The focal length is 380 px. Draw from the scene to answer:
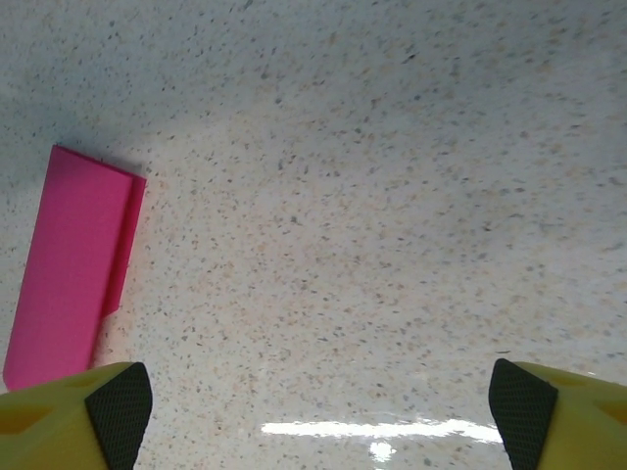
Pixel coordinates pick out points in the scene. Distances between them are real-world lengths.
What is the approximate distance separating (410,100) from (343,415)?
0.559 feet

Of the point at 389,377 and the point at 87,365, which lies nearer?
the point at 389,377

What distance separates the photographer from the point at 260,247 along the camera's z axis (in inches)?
8.86

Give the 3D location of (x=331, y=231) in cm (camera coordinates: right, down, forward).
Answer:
(0.9, -0.4, 20.8)

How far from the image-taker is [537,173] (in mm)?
170

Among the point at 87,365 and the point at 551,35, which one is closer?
the point at 551,35

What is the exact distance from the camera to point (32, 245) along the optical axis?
0.955ft

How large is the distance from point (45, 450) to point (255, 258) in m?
0.168

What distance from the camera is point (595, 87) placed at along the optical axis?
0.160 m

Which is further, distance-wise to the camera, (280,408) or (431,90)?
(280,408)

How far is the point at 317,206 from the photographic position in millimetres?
210

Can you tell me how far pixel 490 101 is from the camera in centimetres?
17.6

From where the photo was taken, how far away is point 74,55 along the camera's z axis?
10.83 inches

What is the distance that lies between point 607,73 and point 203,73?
208 mm

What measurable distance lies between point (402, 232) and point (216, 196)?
115 mm

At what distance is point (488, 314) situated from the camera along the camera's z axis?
180 millimetres

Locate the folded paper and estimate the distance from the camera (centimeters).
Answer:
[71, 264], 27.6 centimeters

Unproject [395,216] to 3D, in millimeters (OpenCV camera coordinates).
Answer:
(41, -11, 195)
